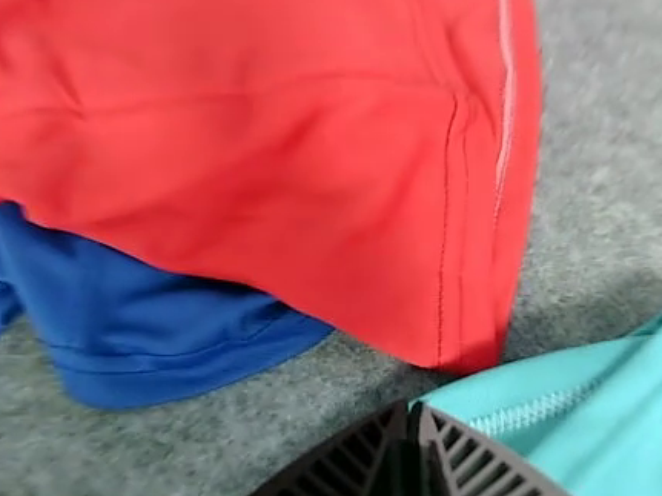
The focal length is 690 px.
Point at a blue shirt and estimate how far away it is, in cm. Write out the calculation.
Pixel: (139, 340)
Edges: (112, 409), (144, 265)
Apparent size = sqrt((144 - 112)**2 + (409 - 265)**2) = 148 px
Real size ~ 4.0 cm
Distance from the camera = focal length * real size / apparent size = 690 * 4.0 / 148 = 18.6 cm
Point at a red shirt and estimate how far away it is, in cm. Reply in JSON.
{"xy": [258, 117], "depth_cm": 19.9}
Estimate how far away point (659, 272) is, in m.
0.240
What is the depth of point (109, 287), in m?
0.192
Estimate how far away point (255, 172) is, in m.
0.199
